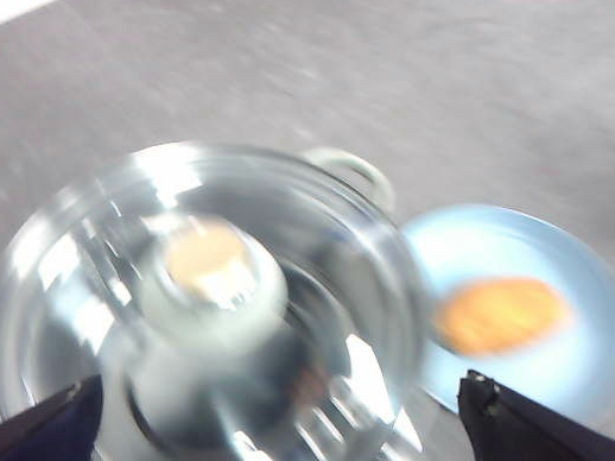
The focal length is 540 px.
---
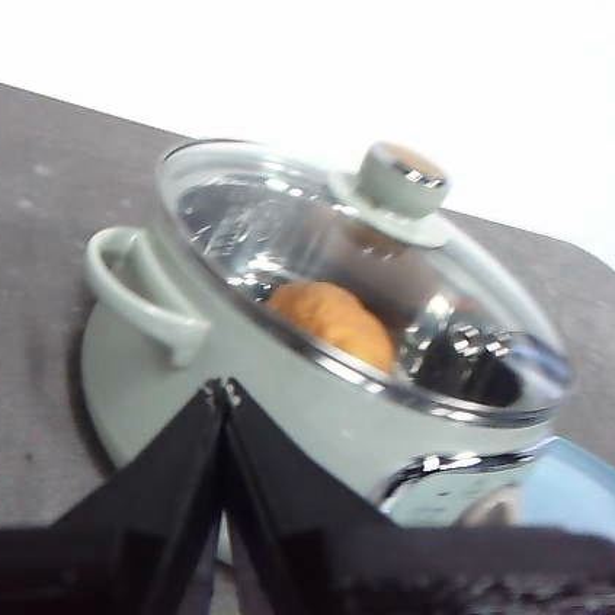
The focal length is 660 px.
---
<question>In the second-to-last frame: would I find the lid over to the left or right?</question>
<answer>left</answer>
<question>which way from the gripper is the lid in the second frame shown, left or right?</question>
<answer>right</answer>
